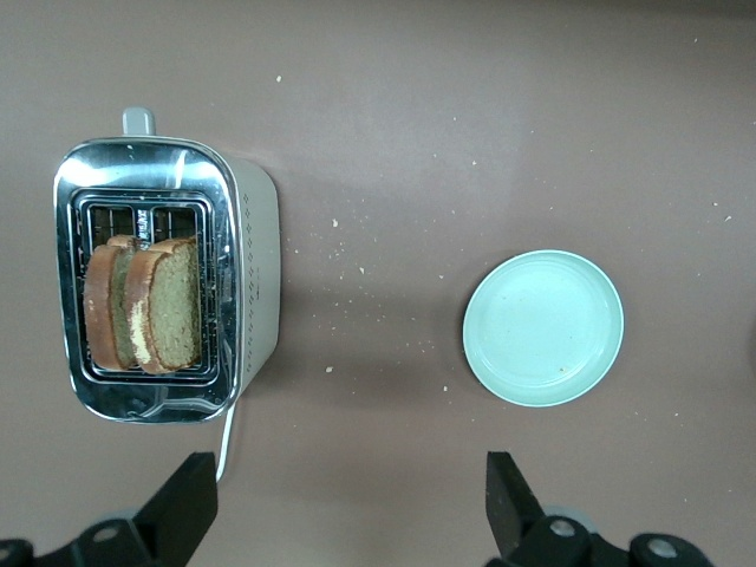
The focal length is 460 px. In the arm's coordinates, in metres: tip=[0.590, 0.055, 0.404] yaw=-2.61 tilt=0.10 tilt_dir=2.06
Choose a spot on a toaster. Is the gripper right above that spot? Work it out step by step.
Toaster: pixel (154, 188)
Spot straight below the gripper: (374, 275)
Offset right in the picture ≈ -0.173 m
Offset up in the picture ≈ 0.106 m
Picture right, in the arm's axes = (cos(yaw), sin(yaw)) = (cos(-2.61), sin(-2.61)) = (-0.862, -0.507)
Picture up, in the arm's axes = (-sin(yaw), cos(yaw)) = (0.507, -0.862)
Move = offset right · picture right + offset up · picture up = -0.173 · (-0.862, -0.507) + 0.106 · (0.507, -0.862) = (0.203, -0.004) m
New position = tip + move = (0.590, 0.055) + (0.203, -0.004) = (0.793, 0.051) m
Distance to move = √(0.203² + (-0.004)²) = 0.203 m
Lined up (within 0.02 m)? 0.203 ≥ 0.02, so no
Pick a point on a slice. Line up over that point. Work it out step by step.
Slice: pixel (163, 272)
Spot straight below the gripper: (374, 275)
Offset right in the picture ≈ -0.156 m
Offset up in the picture ≈ 0.043 m
Picture right, in the arm's axes = (cos(yaw), sin(yaw)) = (cos(-2.61), sin(-2.61)) = (-0.862, -0.507)
Picture up, in the arm's axes = (-sin(yaw), cos(yaw)) = (0.507, -0.862)
Move = offset right · picture right + offset up · picture up = -0.156 · (-0.862, -0.507) + 0.043 · (0.507, -0.862) = (0.156, 0.042) m
New position = tip + move = (0.590, 0.055) + (0.156, 0.042) = (0.746, 0.097) m
Distance to move = √(0.156² + 0.042²) = 0.162 m
Lined up before the move (within 0.02 m)? 0.162 ≥ 0.02, so no
